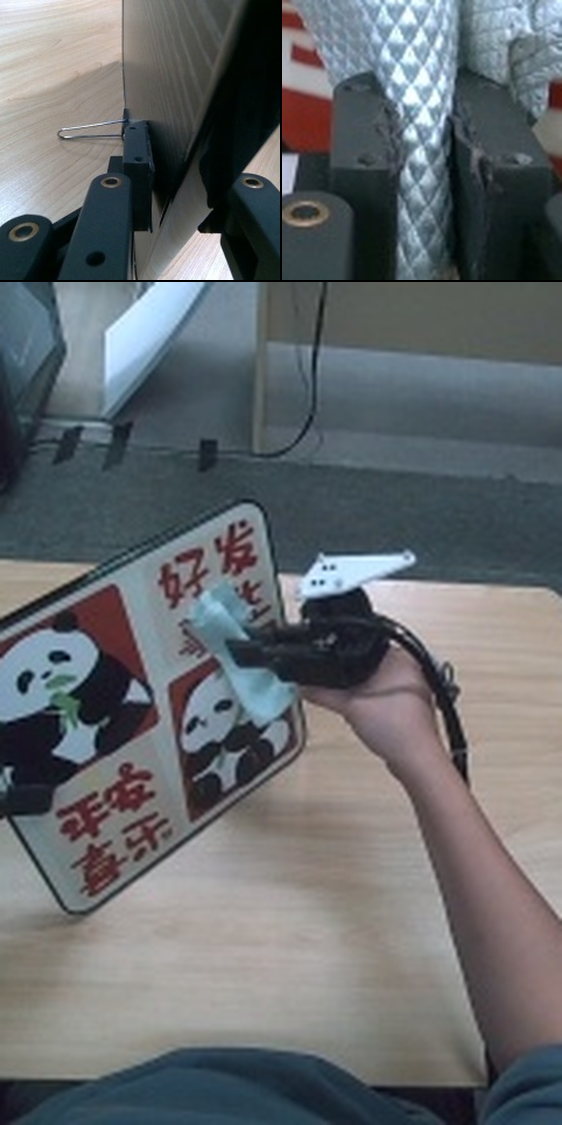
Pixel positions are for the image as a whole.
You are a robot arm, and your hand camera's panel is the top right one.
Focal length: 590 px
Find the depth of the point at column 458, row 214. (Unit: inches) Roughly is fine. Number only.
4

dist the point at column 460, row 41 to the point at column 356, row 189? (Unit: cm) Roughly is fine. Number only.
4

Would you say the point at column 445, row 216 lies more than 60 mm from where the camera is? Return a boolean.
True

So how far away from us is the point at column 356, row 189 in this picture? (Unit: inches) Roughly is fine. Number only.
3

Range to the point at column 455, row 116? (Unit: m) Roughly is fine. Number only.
0.09

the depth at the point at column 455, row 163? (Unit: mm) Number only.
91

